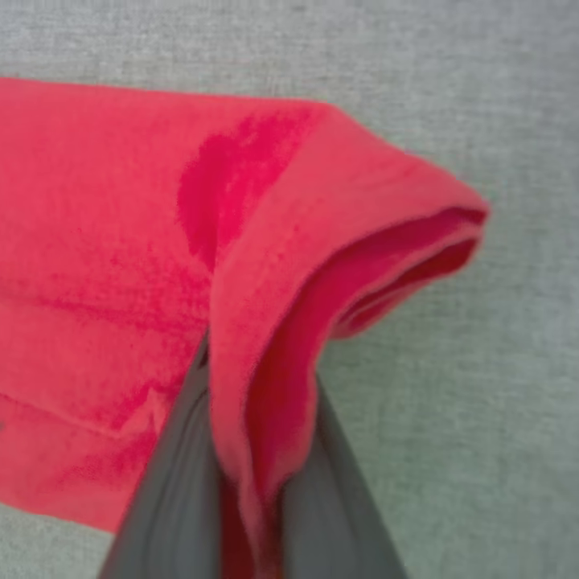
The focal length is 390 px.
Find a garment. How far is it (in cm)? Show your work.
Location: (9, 232)
Opposite edges: (80, 521), (115, 88)
Size in the image = sqrt((115 - 80)^2 + (521 - 88)^2) = 434 px
Real size: about 13.8 cm
Distance = focal length * real size / size in the image = 390 * 13.8 / 434 = 12.4 cm
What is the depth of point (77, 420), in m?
0.122
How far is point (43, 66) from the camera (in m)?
0.120
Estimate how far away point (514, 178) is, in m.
0.098
